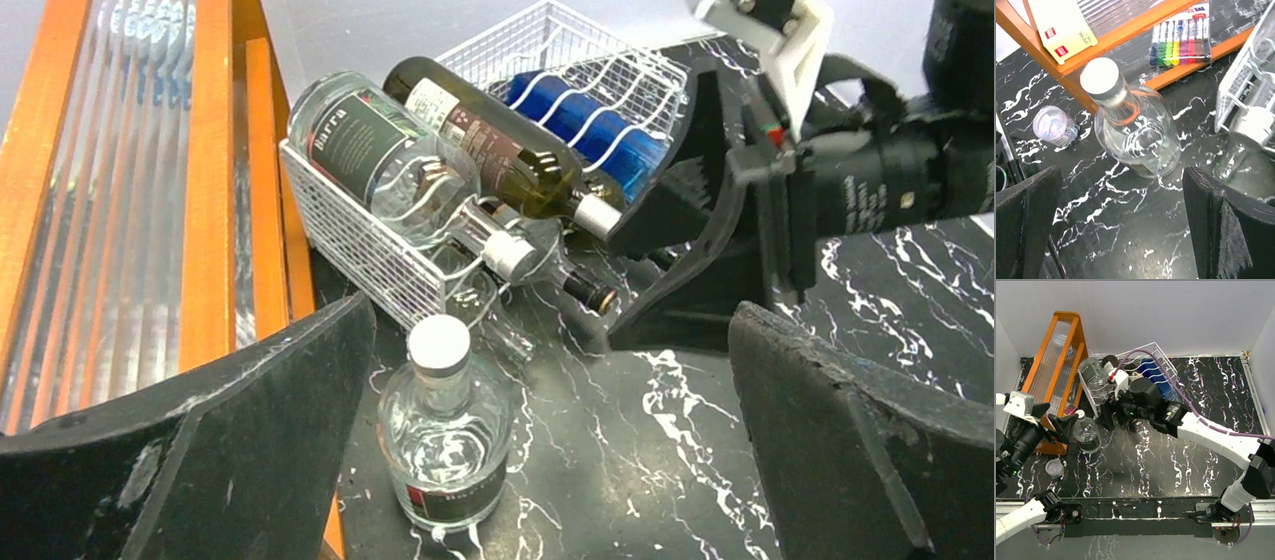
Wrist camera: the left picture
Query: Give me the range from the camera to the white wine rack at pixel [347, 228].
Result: 52.3 centimetres
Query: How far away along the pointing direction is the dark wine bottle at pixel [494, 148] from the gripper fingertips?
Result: 30.3 centimetres
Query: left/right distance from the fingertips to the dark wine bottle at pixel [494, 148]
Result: left 5.1 centimetres
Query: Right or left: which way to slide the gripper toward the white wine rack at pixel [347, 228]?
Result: left
